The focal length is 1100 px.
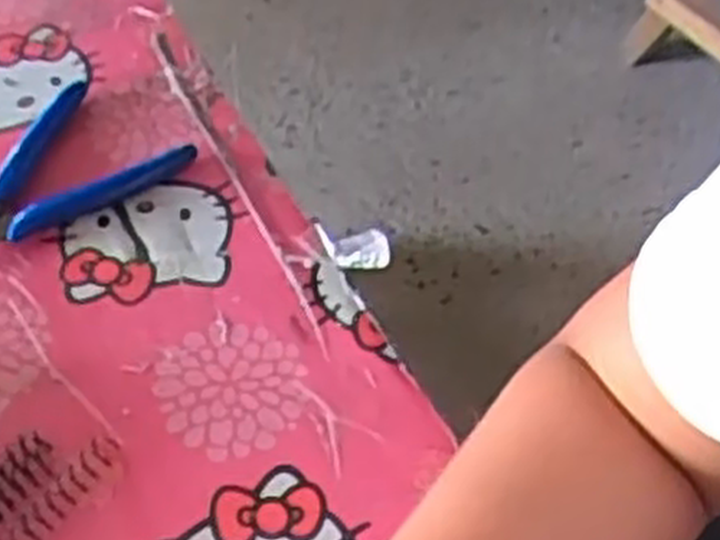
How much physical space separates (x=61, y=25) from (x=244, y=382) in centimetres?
26.7

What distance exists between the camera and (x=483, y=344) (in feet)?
5.111

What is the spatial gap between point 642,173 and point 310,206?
525 millimetres

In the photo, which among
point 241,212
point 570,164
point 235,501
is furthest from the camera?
point 570,164

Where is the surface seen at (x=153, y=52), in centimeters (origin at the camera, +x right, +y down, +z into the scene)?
(-11.3, -11.9, 60.1)

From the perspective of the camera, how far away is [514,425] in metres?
0.379

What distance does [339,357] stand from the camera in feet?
1.536

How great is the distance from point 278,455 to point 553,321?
1.194m

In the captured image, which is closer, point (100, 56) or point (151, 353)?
point (151, 353)

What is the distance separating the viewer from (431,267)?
62.36 inches

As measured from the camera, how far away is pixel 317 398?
45.5 cm

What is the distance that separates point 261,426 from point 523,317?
3.813 ft

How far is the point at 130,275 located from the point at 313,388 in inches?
4.14

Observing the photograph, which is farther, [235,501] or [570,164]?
[570,164]

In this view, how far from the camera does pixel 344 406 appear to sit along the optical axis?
1.483 feet

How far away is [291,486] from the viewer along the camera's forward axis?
1.411 feet

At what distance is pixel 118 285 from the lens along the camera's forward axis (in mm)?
497

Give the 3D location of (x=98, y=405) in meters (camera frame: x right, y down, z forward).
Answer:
(-0.108, 0.056, 0.453)

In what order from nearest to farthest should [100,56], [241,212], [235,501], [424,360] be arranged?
[235,501] < [241,212] < [100,56] < [424,360]

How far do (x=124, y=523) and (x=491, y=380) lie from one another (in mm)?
1154

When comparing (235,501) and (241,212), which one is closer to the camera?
(235,501)

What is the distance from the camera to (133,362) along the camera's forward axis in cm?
46.8

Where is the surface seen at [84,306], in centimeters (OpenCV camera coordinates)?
(-12.3, 1.6, 49.0)
